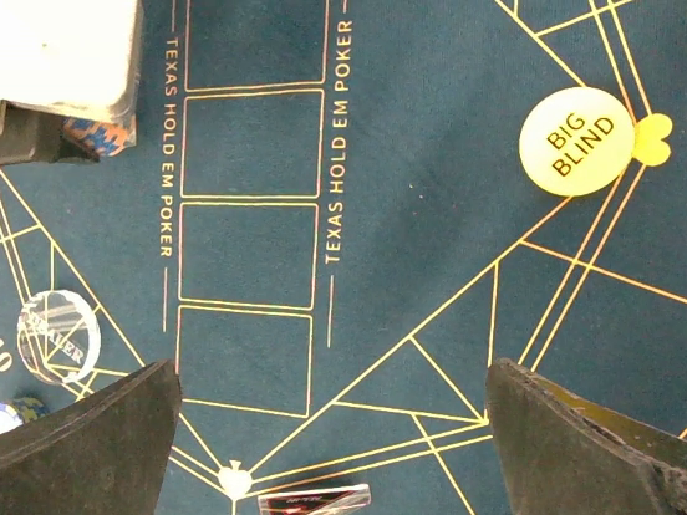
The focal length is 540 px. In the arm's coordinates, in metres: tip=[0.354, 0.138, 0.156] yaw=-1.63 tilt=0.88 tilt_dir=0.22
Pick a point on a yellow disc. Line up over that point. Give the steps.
Yellow disc: at (579, 129)
Going straight down, the gripper lands at: (421, 326)
Gap right in the image ≈ 0.077 m
Gap up in the image ≈ 0.095 m
Image right, in the arm's axes = (cos(yaw), sin(yaw)) = (cos(-1.63), sin(-1.63)) = (-0.059, -0.998)
Image up, in the arm's axes = (-sin(yaw), cos(yaw)) = (0.998, -0.059)
Move = gap right × image right + gap up × image up = 0.077 × (-0.059, -0.998) + 0.095 × (0.998, -0.059) = (0.090, -0.082) m
Target = tip + move = (0.354, 0.138) + (0.090, -0.082) = (0.444, 0.056) m
Length of the move = √(0.090² + (-0.082)²) = 0.122 m
Lined up before moving (within 0.02 m)? 0.122 ≥ 0.02, so no
